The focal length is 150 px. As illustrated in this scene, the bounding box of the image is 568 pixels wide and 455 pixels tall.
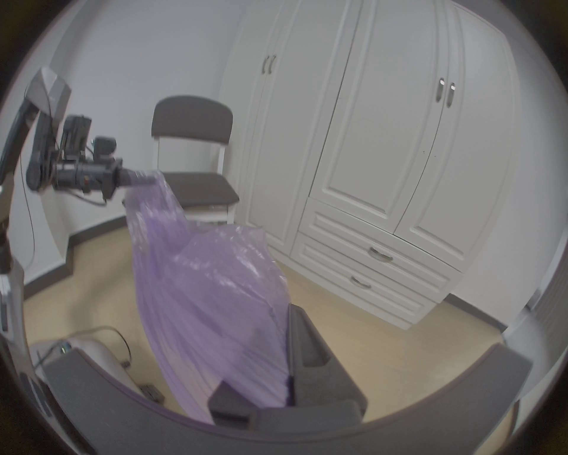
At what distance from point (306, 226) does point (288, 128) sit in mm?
468

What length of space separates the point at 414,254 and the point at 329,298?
1.556 feet

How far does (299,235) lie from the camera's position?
785mm

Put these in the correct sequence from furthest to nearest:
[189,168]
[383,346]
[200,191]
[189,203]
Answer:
[189,168], [383,346], [200,191], [189,203]

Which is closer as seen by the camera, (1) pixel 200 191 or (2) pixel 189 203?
(2) pixel 189 203

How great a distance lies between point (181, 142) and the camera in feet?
3.00

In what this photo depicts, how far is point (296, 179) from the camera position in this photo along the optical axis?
2.285 feet

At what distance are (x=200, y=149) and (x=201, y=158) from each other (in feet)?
0.25

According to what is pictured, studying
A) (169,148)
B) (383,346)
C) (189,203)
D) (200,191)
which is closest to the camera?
(189,203)

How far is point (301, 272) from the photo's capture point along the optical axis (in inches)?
34.08

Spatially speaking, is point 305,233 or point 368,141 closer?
point 368,141

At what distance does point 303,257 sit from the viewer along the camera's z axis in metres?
0.82

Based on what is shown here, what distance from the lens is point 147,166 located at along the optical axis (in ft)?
2.58

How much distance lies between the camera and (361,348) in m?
0.53

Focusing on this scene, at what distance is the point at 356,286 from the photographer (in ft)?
2.29

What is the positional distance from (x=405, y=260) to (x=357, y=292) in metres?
0.29

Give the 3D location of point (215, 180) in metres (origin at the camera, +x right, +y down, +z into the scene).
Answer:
(-0.298, -0.205, 0.613)

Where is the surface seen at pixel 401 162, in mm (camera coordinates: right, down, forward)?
(426, -239, 449)

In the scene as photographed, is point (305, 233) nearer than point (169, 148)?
Yes

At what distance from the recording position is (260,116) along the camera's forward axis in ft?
2.23

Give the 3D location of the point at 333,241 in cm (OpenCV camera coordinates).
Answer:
(22.8, 6.1, 69.2)

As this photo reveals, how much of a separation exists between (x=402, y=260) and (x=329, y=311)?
1.360 feet

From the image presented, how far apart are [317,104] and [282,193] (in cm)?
44.1
